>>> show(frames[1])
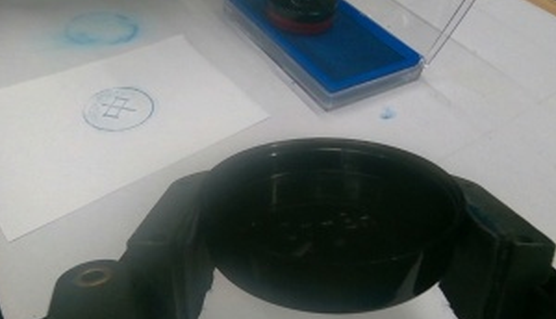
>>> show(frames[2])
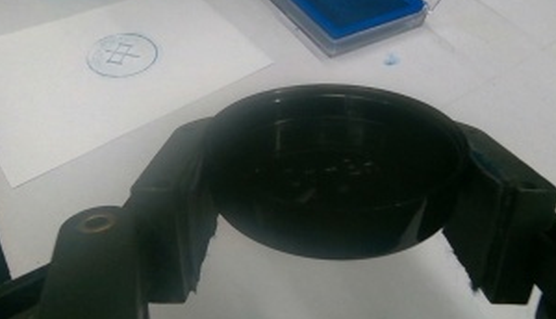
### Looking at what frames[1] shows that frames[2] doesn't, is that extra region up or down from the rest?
Up

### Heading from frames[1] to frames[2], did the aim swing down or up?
Down

